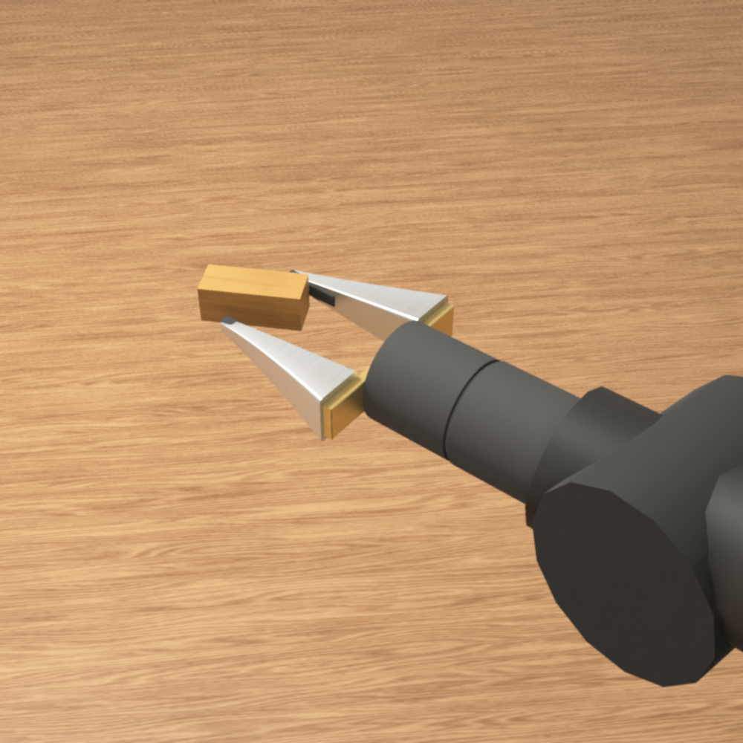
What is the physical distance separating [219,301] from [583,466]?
246 millimetres

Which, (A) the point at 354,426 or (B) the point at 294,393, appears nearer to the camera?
(B) the point at 294,393

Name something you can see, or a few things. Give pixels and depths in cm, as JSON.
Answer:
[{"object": "block", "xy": [254, 296], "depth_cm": 65.8}]

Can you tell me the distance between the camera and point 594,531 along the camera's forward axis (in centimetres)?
51.1

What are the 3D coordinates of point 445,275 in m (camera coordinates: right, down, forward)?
(0.151, -0.197, 2.334)

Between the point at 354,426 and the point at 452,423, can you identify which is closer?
the point at 452,423

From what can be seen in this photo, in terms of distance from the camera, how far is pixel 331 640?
1614 mm

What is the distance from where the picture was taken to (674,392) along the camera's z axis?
2.02 metres

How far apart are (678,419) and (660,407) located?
1502 millimetres

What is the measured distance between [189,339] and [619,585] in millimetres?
1741

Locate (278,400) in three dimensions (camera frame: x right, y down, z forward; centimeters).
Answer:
(-16.5, 5.1, 203.5)

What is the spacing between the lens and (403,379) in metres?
0.59

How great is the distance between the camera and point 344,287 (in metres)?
0.67

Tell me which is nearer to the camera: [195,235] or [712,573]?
[712,573]

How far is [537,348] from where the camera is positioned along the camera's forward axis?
2.13m

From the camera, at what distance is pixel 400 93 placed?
3019 millimetres

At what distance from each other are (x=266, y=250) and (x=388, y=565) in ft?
3.04

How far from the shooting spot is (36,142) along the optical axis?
9.356 feet
